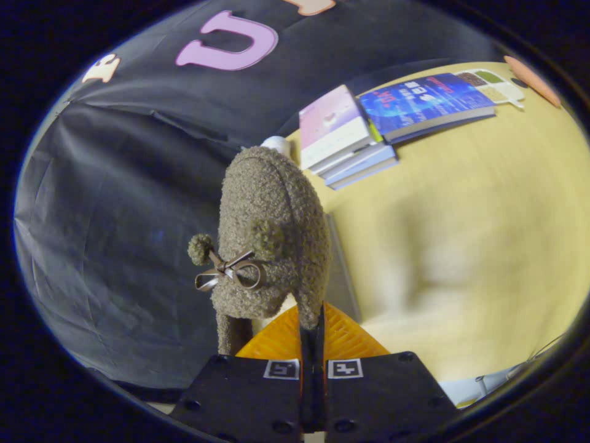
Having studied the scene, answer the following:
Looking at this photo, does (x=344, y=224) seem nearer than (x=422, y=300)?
No

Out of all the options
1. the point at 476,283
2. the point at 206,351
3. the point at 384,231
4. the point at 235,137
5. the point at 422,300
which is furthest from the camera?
the point at 235,137

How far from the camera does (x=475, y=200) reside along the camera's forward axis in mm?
226

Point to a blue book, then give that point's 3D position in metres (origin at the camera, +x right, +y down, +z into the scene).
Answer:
(426, 101), at (0.242, -0.270, 0.256)

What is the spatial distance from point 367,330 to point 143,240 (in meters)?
0.735

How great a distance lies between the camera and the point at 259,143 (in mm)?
906

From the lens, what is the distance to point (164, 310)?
54.7 centimetres

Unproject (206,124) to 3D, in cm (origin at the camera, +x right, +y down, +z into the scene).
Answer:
(-40.4, -49.2, 73.8)

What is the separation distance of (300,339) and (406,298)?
0.905ft

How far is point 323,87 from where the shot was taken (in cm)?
58.9

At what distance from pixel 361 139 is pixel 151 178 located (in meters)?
0.724

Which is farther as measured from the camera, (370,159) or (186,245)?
(186,245)

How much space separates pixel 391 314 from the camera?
291 millimetres

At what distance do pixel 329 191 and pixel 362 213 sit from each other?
0.116 m

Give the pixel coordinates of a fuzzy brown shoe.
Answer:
(273,227)

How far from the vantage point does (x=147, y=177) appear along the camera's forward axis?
59.4cm

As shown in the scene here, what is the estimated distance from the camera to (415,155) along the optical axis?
323 millimetres

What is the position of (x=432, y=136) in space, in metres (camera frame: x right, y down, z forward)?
(0.265, -0.199, 0.296)

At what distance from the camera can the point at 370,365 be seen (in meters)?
0.056
